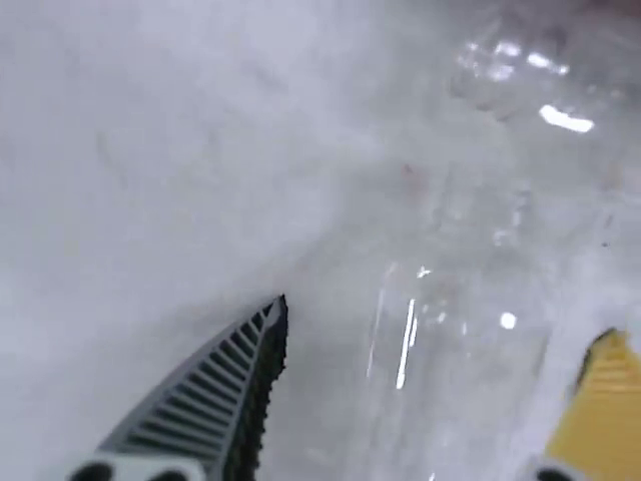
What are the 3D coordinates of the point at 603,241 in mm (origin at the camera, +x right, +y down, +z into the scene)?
(89, 0, 144)

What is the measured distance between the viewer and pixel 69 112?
10.5 centimetres

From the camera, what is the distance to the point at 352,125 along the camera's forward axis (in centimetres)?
11.9

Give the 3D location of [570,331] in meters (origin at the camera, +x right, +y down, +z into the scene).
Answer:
(0.082, 0.030, 0.150)

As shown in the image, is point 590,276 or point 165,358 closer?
point 165,358

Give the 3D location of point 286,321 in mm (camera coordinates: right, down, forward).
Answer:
(-10, 22, 128)

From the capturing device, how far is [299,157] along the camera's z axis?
0.118m

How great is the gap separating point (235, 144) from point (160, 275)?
3.9cm

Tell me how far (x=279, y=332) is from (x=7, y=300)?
0.068 metres

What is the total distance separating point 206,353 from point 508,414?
0.356 ft

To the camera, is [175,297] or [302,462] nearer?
[175,297]

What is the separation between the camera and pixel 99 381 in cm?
12.2

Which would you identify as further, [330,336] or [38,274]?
[330,336]

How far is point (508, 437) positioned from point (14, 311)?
15.6 centimetres

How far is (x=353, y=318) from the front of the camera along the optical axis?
13.3 cm

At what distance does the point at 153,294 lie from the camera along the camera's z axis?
0.119 m

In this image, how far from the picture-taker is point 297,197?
121mm

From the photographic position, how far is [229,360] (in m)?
0.102

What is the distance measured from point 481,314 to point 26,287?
0.127 meters

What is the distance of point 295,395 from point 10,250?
0.085 meters

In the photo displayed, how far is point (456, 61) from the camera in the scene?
0.120 m
